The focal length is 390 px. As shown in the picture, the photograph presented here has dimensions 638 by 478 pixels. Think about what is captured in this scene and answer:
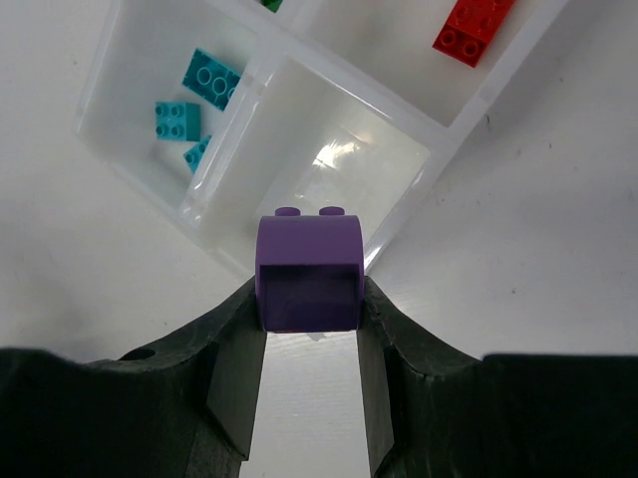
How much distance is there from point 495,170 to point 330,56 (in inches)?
5.58

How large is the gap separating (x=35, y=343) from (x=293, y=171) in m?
0.393

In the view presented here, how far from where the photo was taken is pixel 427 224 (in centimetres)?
29.6

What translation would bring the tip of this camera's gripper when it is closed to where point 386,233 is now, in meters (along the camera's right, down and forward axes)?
(0.040, -0.021, 0.075)

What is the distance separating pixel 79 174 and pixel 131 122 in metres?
0.122

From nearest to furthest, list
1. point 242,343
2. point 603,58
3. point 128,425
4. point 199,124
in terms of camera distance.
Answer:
1. point 128,425
2. point 242,343
3. point 603,58
4. point 199,124

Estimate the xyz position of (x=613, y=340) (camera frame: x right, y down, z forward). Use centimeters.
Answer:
(20.0, 7.2, 27.0)

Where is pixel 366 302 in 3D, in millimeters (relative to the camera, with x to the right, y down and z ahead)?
(12, 19, 116)

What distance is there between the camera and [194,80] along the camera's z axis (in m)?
0.310

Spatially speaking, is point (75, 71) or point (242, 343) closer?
point (242, 343)

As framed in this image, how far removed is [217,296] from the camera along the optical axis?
1.204 ft

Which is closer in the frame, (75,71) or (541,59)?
(541,59)

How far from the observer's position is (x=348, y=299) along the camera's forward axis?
118 mm

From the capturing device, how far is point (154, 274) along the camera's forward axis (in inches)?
15.22

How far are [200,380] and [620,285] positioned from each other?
295mm

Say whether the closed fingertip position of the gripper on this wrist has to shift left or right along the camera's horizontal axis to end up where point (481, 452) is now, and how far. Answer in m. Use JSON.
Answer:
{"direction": "right", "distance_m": 0.020}

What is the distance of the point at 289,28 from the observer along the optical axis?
0.730 ft

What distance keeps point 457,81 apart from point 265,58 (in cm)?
13.5

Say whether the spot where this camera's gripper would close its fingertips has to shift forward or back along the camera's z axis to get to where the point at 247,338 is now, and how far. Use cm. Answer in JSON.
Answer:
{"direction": "back", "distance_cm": 4.1}

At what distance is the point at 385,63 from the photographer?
28.5 centimetres

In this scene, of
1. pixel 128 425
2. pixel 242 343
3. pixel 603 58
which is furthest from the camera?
pixel 603 58

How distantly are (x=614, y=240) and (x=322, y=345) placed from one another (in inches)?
9.14

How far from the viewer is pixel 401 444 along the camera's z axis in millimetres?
63

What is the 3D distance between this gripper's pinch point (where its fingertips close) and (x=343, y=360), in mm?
209

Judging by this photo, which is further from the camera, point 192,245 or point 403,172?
point 192,245

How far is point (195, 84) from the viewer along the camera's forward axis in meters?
0.310

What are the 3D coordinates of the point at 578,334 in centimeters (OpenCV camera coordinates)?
(18.0, 6.9, 27.6)
